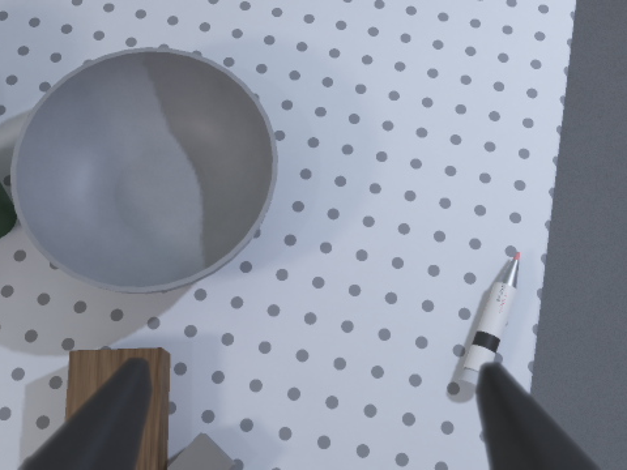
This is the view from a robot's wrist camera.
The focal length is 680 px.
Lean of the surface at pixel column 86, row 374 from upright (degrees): 90 degrees
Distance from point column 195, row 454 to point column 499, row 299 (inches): 7.7 in
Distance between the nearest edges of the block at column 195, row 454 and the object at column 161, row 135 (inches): 3.1 in
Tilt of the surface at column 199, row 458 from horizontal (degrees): 0 degrees
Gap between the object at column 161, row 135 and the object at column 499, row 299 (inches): 5.6 in
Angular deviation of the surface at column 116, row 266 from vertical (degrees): 45 degrees
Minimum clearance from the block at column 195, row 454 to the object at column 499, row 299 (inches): 5.4 in
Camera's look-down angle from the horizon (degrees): 73 degrees
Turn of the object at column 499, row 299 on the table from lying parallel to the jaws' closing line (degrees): 67 degrees
